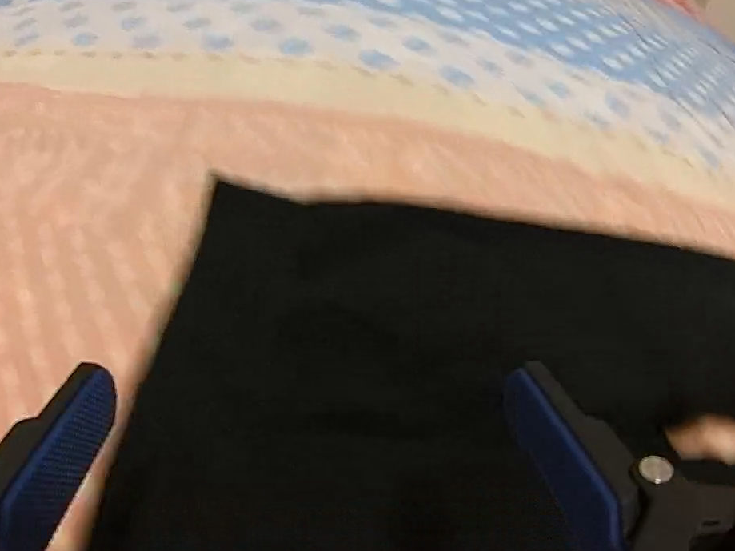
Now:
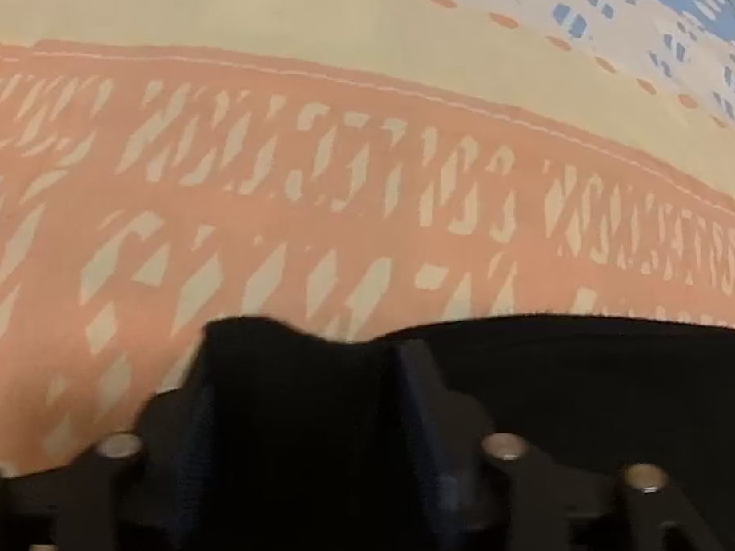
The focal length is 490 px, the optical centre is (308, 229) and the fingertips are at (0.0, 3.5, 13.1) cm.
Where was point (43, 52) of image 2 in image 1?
[145, 99]
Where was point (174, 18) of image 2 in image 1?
[215, 85]
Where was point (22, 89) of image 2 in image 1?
[135, 113]
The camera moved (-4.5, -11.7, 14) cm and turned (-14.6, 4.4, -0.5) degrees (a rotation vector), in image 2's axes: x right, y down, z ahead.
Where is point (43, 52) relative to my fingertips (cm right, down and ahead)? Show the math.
Same point in image 1: (145, 99)
Lens distortion: too large to triangulate
Estimated depth ≈ 17.2 cm
Right of the camera ≈ -11.0 cm
Down from the camera ≈ -7.4 cm
Offset = (right, down, depth) - fingertips = (-11.0, -7.4, 17.2) - (0.0, 3.5, 13.1) = (-11.0, -10.9, 4.1) cm
Would closing now pinch that exact spot? no
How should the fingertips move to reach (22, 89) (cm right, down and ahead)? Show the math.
Same point in image 1: (135, 113)
Lens distortion: large, but it has little effect on this depth
Without the rotation = (135, 113) rotated by (14.6, -4.4, 0.5) degrees = (72, -39)
Shift in y = -39 - 89 = -128 px
Pixels from centre = -39 - 229 = -268 px
Depth = (focal length × move down - pixels from centre × move ahead) / shift = (490 × (-11.7) - (-268) × 14) / (-128) = (-5733 - (-3752)) / (-128) = -1981 / (-128) = 15.5 cm
Right of the camera ≈ -10.7 cm
Down from the camera ≈ -5.3 cm
Offset = (right, down, depth) - fingertips = (-10.7, -5.3, 15.5) - (0.0, 3.5, 13.1) = (-10.7, -8.8, 2.4) cm
Would closing now pinch that exact spot? no
